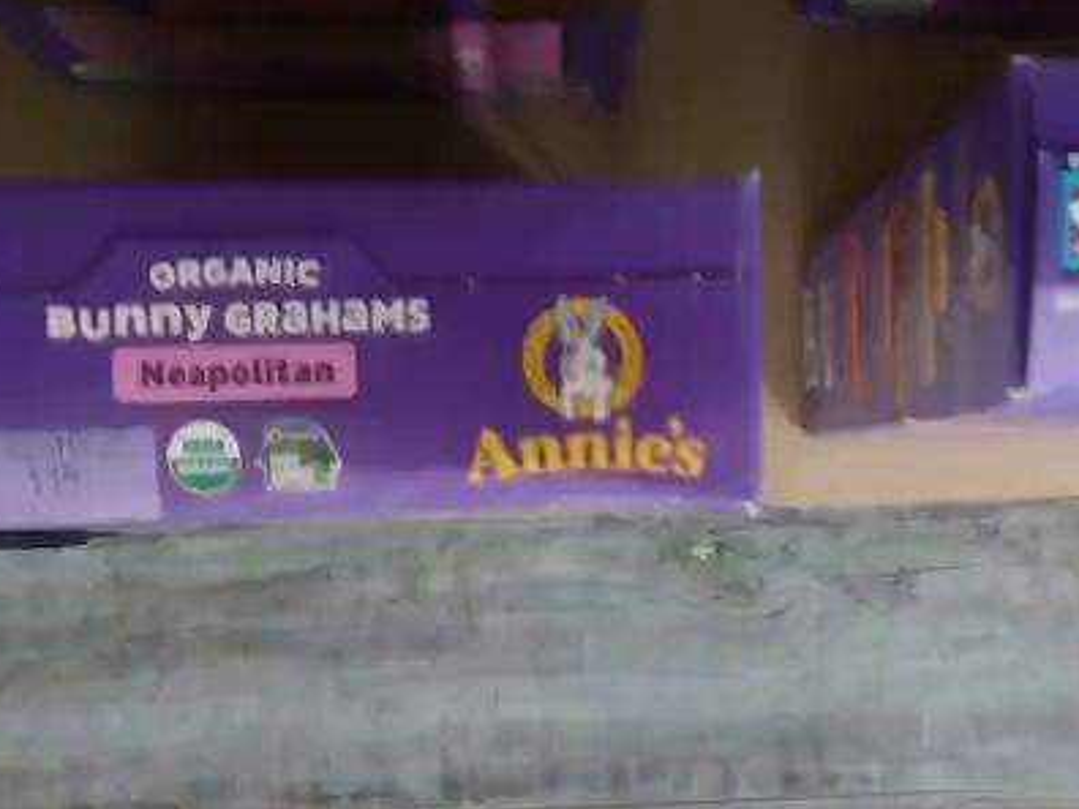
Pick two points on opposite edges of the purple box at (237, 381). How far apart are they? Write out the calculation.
Actual size ≈ 4.3 cm
Edges: (237, 186), (237, 521)
Apparent size = 521 - 186 = 335 px
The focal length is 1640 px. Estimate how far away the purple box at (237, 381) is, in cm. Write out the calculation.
Depth = focal length * actual size / apparent size = 1640 * 4.3 / 335 = 21.1 cm
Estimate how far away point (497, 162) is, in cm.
41.5
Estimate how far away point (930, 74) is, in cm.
41.3
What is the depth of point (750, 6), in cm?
41.4
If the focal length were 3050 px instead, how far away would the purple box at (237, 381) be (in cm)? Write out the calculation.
Depth = focal length * actual size / apparent size = 3050 * 4.3 / 335 = 39.1 cm
